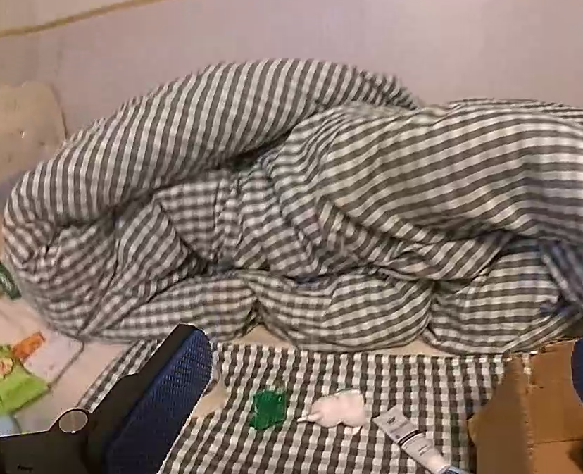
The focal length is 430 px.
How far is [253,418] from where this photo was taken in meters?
0.498

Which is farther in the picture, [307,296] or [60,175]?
[307,296]

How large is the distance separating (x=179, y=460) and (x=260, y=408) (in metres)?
0.120

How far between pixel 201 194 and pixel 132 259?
0.142 metres

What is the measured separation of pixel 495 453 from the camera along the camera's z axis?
308 mm

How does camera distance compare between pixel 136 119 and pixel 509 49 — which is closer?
pixel 136 119

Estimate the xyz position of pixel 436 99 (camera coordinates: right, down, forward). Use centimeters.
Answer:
(43.9, -42.7, 124.8)

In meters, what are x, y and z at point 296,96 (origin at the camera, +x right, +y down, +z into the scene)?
(0.002, -0.198, 0.596)

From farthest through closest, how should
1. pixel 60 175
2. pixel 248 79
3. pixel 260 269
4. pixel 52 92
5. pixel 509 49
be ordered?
pixel 52 92
pixel 509 49
pixel 260 269
pixel 248 79
pixel 60 175

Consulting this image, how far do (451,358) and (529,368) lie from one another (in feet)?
0.635

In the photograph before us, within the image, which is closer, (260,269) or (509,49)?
(260,269)

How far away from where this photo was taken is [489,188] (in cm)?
43.8

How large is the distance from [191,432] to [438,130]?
46.2cm

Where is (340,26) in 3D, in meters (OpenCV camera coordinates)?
(0.127, -0.641, 1.218)

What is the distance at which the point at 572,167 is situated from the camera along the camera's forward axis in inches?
14.47

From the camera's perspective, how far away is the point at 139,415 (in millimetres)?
85

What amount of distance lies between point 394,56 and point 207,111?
2.875 feet

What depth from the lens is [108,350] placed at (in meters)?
0.638

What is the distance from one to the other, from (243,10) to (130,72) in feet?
1.608

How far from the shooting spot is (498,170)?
423 mm

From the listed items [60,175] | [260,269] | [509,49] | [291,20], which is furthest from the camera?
[291,20]

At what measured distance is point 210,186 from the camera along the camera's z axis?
0.621 meters

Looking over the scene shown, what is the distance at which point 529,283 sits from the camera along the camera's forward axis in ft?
1.586
